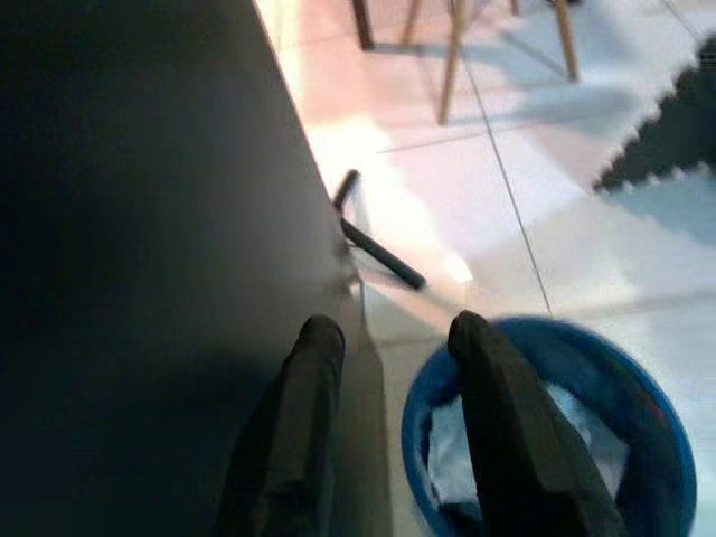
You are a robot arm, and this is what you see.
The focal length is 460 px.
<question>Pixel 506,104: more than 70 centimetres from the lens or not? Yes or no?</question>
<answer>yes</answer>
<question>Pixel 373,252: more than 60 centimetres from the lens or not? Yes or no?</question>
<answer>yes</answer>
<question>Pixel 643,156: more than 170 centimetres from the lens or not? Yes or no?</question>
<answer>no</answer>
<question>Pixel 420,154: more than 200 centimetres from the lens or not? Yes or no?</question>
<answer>no</answer>
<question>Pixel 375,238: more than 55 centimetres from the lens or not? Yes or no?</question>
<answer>yes</answer>
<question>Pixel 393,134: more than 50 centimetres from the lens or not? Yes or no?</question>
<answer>yes</answer>
